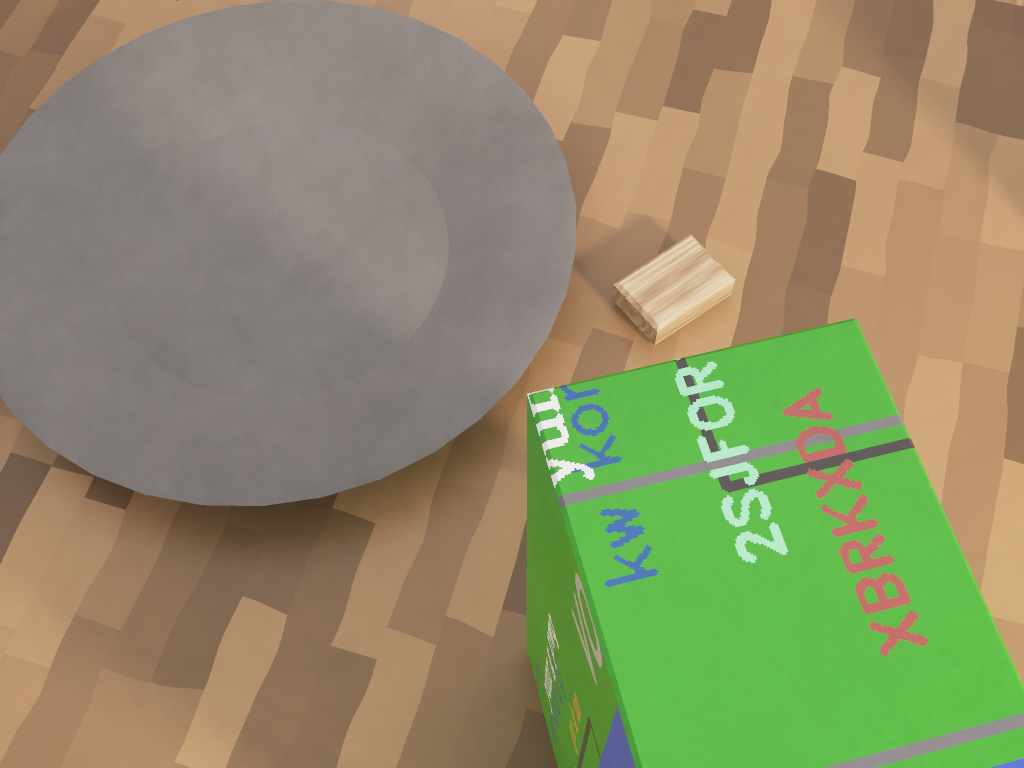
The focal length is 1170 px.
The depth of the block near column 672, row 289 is 38.7 cm.
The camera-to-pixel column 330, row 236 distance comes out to 40.8 cm.
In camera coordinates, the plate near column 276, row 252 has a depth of 40.5 cm.
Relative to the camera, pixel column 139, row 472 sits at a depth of 35.0 cm.
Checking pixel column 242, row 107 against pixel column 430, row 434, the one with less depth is pixel column 430, row 434.
